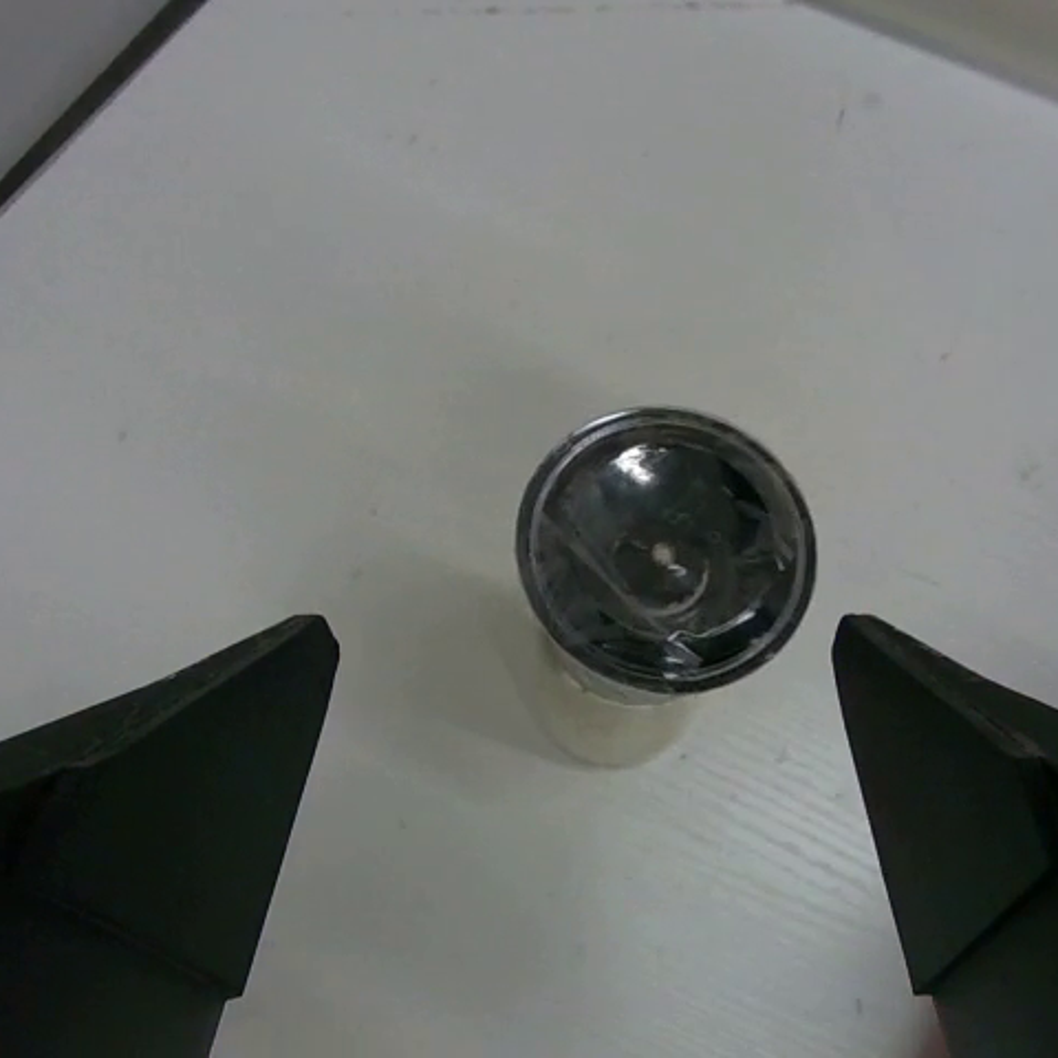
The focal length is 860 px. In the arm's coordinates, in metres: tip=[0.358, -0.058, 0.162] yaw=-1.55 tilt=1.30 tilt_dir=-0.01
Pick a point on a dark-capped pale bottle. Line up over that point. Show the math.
Dark-capped pale bottle: at (666, 558)
Where the gripper would land: (570, 667)
Offset right in the image ~ 0.018 m
Offset up in the image ~ 0.022 m
Image right, in the arm's axes = (cos(yaw), sin(yaw)) = (cos(-1.55), sin(-1.55)) = (0.021, -1.000)
Image up, in the arm's axes = (-sin(yaw), cos(yaw)) = (1.000, 0.021)
Move = offset right * image right + offset up * image up = 0.018 * (0.021, -1.000) + 0.022 * (1.000, 0.021) = (0.022, -0.018) m
New position = tip + move = (0.358, -0.058) + (0.022, -0.018) = (0.380, -0.076) m
Length of the move = sqrt(0.022**2 + (-0.018)**2) = 0.028 m
Lined up before moving (within 0.02 m)? 0.028 >= 0.02, so no
